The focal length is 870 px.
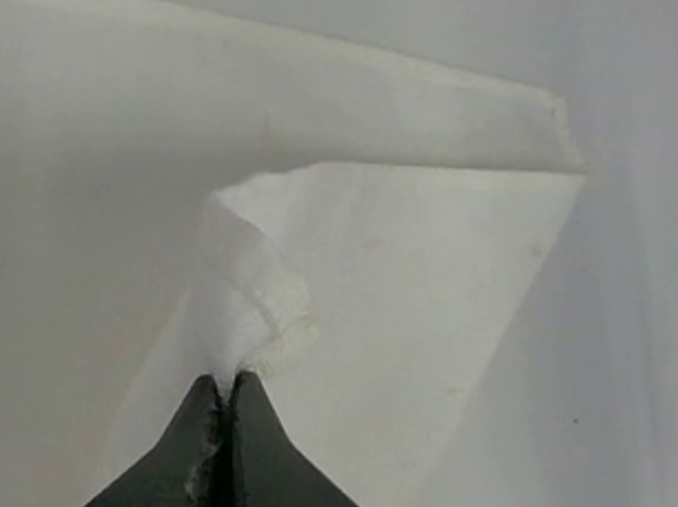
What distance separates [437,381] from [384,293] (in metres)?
0.05

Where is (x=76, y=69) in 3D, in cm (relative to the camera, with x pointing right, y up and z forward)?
(-8.9, 6.2, 28.7)

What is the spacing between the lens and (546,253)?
46.3 cm

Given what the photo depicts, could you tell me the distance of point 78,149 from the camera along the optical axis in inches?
11.21

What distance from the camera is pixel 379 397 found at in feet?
1.22

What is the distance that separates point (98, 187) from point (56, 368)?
63 millimetres

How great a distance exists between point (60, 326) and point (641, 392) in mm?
362

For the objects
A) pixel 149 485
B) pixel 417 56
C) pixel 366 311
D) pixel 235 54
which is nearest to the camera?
pixel 149 485

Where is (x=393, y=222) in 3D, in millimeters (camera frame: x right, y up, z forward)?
(23, 13, 386)

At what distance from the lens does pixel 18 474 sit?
0.26 meters

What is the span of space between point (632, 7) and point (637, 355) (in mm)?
206

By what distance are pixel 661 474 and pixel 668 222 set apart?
15.0 cm

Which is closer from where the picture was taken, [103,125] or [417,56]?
[103,125]

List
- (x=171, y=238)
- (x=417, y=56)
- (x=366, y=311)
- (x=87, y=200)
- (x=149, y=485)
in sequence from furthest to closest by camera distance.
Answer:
1. (x=417, y=56)
2. (x=366, y=311)
3. (x=171, y=238)
4. (x=87, y=200)
5. (x=149, y=485)

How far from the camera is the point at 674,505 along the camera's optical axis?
1.758ft

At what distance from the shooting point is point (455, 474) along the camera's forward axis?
1.323 ft

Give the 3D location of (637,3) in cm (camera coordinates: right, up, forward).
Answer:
(17.6, 14.9, 54.5)

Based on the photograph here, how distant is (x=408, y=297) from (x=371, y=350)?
3.3cm

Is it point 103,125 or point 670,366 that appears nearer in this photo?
point 103,125

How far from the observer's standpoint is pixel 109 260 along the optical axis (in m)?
0.29

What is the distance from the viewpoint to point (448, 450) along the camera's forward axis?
40.2 centimetres

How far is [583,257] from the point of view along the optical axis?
487 mm
